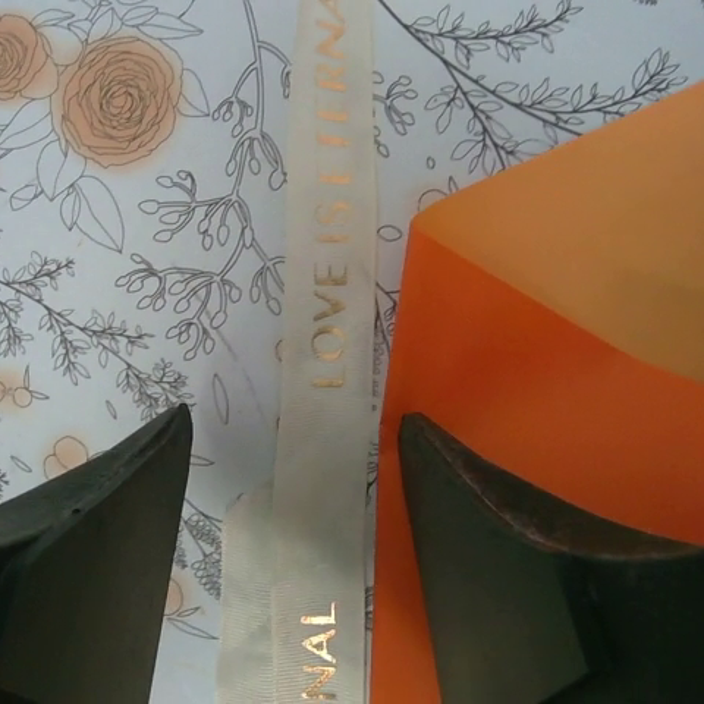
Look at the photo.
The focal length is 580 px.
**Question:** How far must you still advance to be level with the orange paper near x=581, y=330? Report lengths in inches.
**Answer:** 0.6

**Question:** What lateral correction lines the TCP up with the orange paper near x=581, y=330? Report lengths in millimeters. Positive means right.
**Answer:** 73

